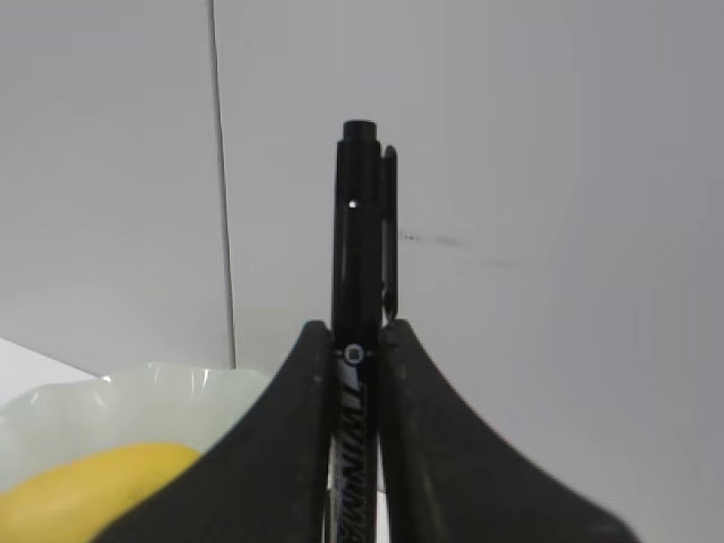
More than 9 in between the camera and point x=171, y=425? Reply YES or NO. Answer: YES
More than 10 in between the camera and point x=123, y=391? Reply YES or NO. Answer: YES
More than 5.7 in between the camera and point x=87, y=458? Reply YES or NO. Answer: YES
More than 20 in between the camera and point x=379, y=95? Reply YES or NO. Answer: NO
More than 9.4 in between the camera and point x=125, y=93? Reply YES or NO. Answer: YES
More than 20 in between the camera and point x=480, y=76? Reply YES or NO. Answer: NO
